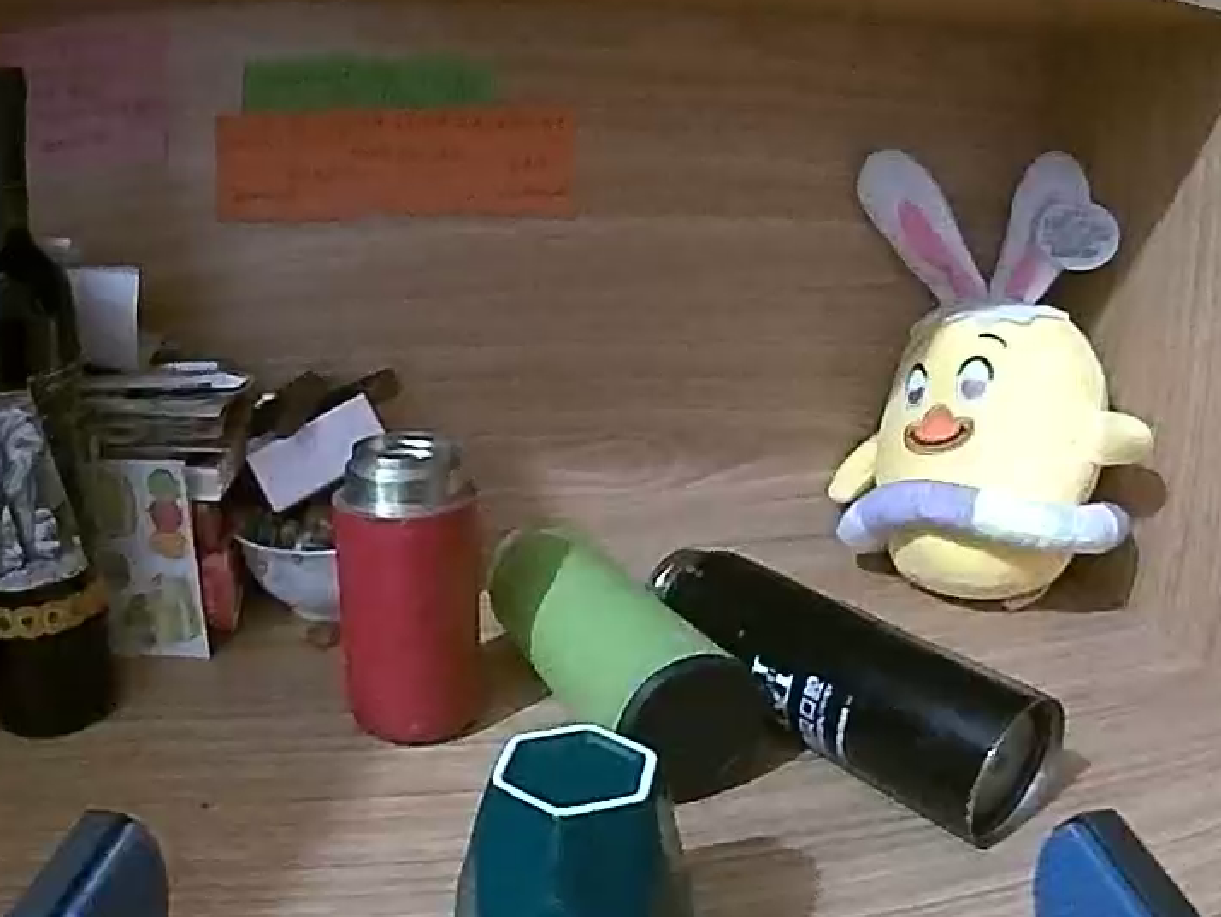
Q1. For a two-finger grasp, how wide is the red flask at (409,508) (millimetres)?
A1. Somewhere near 59mm.

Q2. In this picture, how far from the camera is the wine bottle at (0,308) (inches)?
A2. Depth: 14.9in.

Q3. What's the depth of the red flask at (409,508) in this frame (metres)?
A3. Maybe 0.420m.

